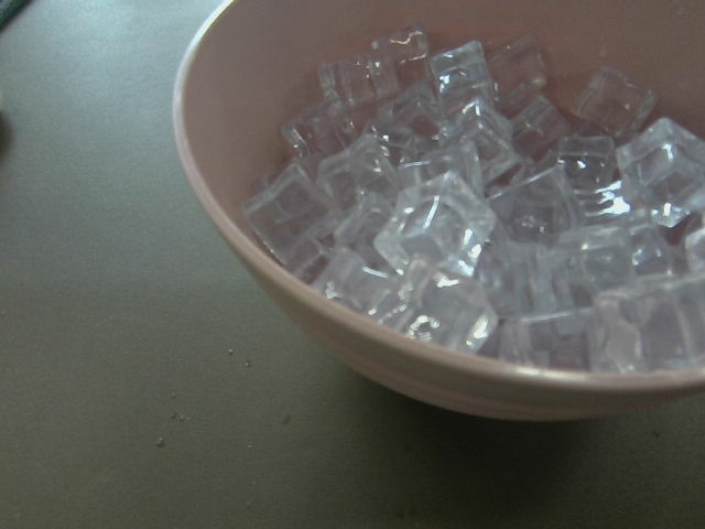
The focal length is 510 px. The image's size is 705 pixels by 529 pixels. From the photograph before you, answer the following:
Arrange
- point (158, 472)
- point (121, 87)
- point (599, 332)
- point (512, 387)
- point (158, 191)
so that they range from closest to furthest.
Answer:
1. point (512, 387)
2. point (599, 332)
3. point (158, 472)
4. point (158, 191)
5. point (121, 87)

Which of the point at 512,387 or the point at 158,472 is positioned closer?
the point at 512,387

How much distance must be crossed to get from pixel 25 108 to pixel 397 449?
0.288 metres

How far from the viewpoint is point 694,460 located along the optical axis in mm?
179

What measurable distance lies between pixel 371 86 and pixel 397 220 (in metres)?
0.075

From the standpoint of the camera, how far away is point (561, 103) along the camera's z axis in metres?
0.217

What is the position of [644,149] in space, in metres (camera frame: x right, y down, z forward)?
(0.108, -0.044, 0.189)

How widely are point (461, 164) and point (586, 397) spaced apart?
0.110 m

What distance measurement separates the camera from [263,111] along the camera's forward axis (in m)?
0.187

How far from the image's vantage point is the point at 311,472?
0.588ft

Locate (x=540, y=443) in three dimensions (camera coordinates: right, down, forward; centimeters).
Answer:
(6.7, 6.3, 18.3)

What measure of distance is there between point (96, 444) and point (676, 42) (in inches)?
10.30

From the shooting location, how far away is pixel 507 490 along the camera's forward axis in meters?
0.174

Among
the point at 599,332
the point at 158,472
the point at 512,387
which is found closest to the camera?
the point at 512,387

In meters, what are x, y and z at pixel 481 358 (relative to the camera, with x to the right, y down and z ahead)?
(0.023, 0.016, 0.092)

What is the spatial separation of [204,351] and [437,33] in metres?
0.165

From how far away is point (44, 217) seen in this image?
25.1 cm

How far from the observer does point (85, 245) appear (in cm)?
24.1

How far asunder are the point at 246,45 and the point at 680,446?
0.680 ft

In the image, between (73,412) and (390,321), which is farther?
(73,412)

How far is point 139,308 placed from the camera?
22.0cm

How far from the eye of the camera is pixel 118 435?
0.617ft

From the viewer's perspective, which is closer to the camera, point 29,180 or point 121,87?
point 29,180
